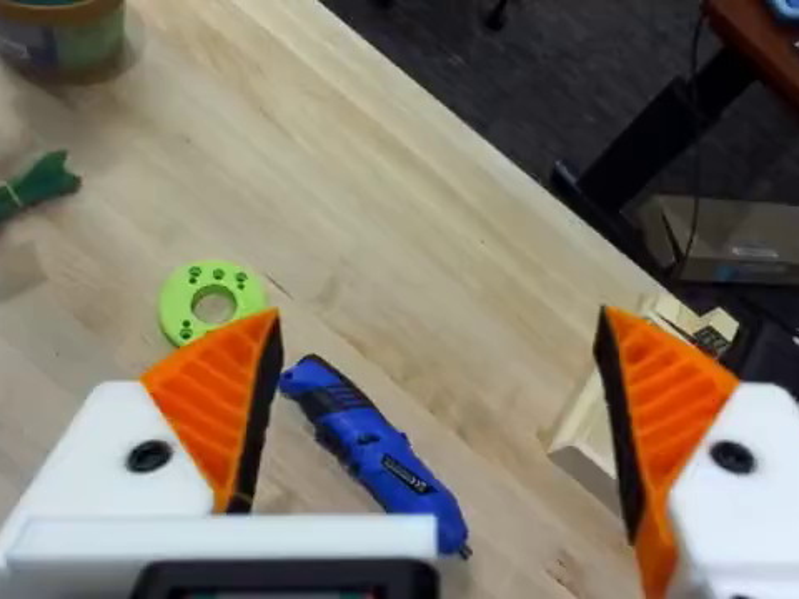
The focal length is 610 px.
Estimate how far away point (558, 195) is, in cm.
193.8
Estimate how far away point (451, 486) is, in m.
0.546
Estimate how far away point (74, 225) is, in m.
0.533
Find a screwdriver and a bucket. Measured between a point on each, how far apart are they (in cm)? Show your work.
Screwdriver: at (372, 450), depth: about 49.6 cm
Bucket: at (50, 30), depth: about 52.3 cm
Offset in the image plane: about 45.0 cm
Depth offset = 52.3 - 49.6 = 2.7 cm
Total distance = sqrt(offset in the image plane^2 + depth offset^2) = sqrt(45.0^2 + 2.7^2) = 45.1 cm
